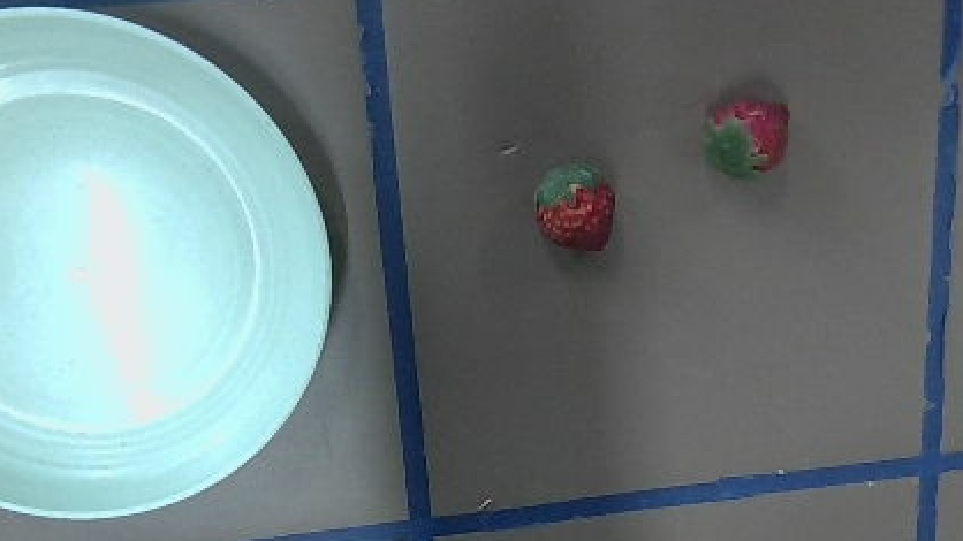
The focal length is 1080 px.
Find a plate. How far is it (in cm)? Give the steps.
Pixel: (61, 254)
Edges: (6, 508), (114, 20)
Size in pixels = sqrt((114 - 6)**2 + (508 - 20)**2) = 500 px
True size ~ 19.6 cm
Distance from the camera = focal length * true size / size in pixels = 1080 * 19.6 / 500 = 42.3 cm
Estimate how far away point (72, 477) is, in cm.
44.1
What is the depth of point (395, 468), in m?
0.473
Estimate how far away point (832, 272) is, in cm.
46.9
